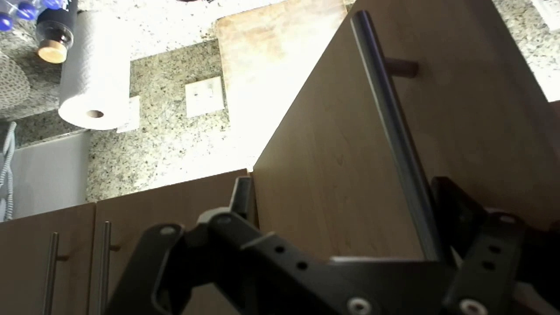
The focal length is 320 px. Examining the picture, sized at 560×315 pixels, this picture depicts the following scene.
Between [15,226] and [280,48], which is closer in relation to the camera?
[15,226]

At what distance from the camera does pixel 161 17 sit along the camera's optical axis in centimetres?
92.9

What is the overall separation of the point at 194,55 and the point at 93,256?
27.86 inches

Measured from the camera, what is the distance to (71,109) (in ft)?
2.625

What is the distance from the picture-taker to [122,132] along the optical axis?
97.0 centimetres

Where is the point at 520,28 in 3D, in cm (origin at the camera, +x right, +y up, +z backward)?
(64.6, 35.3, -87.1)

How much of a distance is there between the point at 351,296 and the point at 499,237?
2.38 inches

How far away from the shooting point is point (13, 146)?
3.373 feet

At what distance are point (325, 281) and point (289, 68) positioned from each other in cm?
85.4

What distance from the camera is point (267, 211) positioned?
460mm

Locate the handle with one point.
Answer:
(392,117)

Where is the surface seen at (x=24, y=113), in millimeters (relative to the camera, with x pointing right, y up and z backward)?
(-834, 143, -1039)

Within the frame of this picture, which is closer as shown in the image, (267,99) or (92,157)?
(267,99)

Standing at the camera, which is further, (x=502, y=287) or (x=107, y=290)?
(x=107, y=290)

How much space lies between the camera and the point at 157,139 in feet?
3.089

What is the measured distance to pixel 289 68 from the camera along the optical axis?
88.5 centimetres

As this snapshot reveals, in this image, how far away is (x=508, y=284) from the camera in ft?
0.260

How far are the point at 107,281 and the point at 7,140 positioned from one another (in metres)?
0.855
